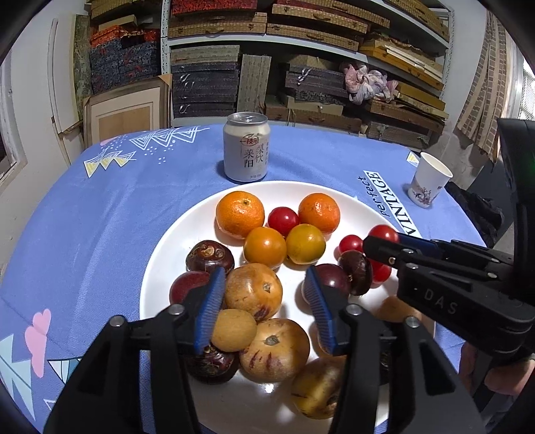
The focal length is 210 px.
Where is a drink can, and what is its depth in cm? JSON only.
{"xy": [246, 150], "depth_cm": 25.5}
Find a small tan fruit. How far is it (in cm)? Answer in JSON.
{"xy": [232, 331], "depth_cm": 10.7}
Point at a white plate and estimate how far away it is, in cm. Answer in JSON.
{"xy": [181, 240], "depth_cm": 17.7}
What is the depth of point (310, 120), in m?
1.131
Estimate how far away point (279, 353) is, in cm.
10.3
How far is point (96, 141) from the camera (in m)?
0.915
